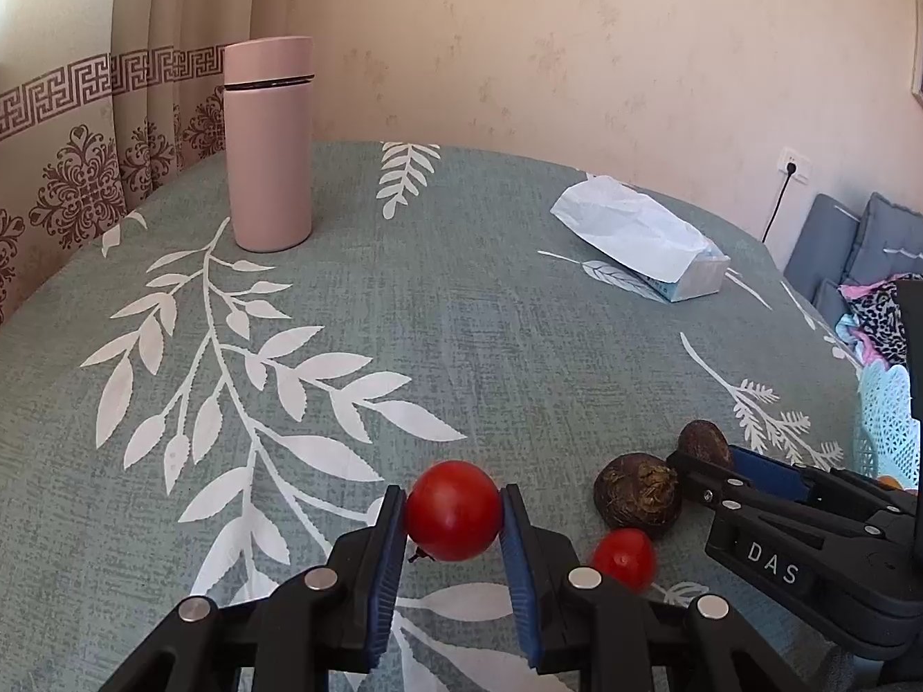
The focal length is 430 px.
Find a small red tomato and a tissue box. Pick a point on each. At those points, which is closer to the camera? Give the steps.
Small red tomato: pixel (454, 505), depth: about 10.6 cm
Tissue box: pixel (704, 277), depth: about 31.2 cm
Compare the depths: 10.6 < 31.2
Closer to the camera: small red tomato
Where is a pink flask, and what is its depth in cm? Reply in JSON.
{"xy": [266, 74], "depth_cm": 19.3}
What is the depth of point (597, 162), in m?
0.95
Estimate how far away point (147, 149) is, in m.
0.34
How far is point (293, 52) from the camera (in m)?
0.19
